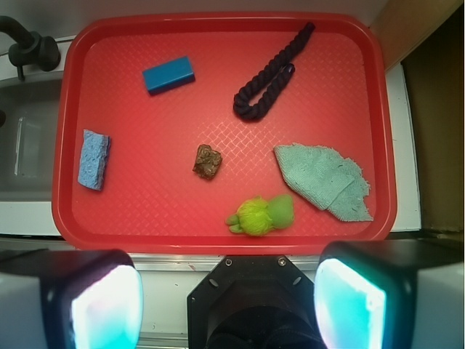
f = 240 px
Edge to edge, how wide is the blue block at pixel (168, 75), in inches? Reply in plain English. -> The blue block at pixel (168, 75) is approximately 1.3 inches in width.
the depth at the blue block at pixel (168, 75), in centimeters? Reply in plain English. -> From the lens, the blue block at pixel (168, 75) is about 29.7 centimeters away.
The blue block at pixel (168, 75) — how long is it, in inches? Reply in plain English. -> The longest measurement of the blue block at pixel (168, 75) is around 2.5 inches.
